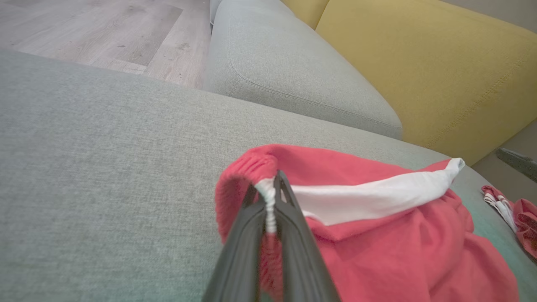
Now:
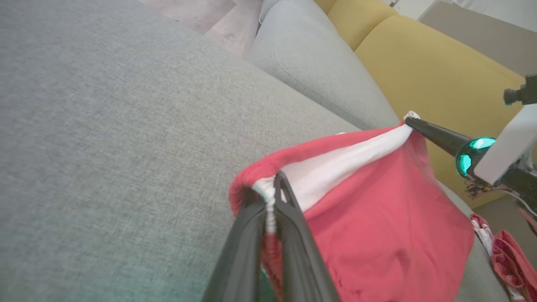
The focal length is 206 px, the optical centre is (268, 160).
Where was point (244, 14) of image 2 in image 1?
[193, 18]
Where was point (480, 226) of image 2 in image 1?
[496, 199]
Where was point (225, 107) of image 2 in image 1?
[169, 192]
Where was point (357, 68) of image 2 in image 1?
[323, 49]
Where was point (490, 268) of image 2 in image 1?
[520, 247]
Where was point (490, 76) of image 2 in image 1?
[462, 25]
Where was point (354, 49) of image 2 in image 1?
[314, 27]
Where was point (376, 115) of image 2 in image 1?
[356, 99]
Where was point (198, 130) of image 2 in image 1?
[132, 259]
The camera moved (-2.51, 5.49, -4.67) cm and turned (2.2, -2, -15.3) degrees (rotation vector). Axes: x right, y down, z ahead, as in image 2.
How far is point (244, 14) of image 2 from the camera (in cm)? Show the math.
In image 1: (193, 18)
Lens distortion: small
Without the rotation = (193, 18) rotated by (-2.2, 2, 15.3) degrees = (240, 17)
Disparity in x = 240 - 244 = -4 px, too small to triangulate
Depth by eye ≈ 173.8 cm
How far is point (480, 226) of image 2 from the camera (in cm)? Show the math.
In image 1: (496, 199)
Lens distortion: too large to triangulate
Depth by eye ≈ 34.7 cm
